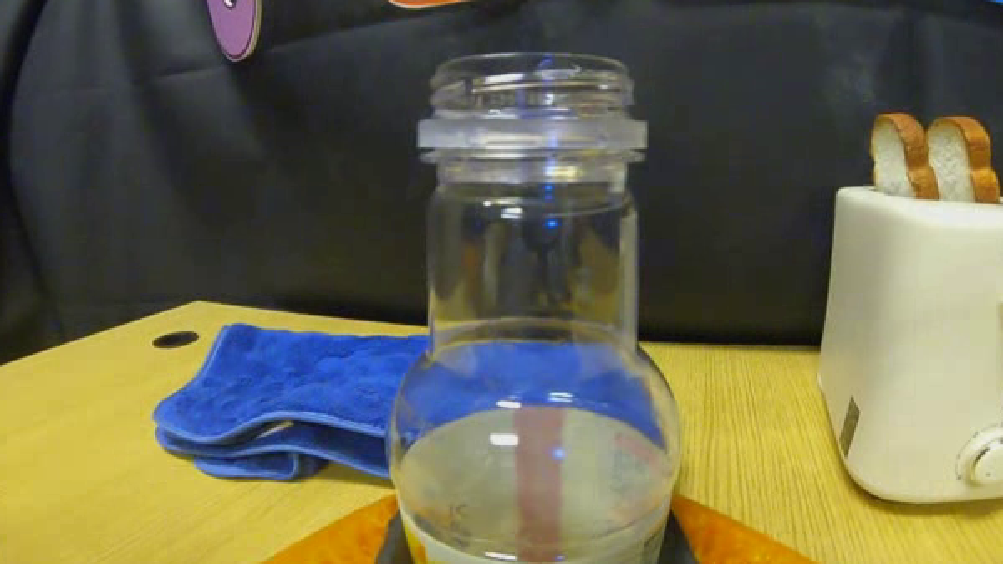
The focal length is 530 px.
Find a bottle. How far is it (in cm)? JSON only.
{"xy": [537, 447], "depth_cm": 8.8}
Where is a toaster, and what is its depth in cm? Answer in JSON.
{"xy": [968, 280], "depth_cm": 16.7}
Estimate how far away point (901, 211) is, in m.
0.20
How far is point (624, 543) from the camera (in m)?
0.09
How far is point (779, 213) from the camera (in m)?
0.40
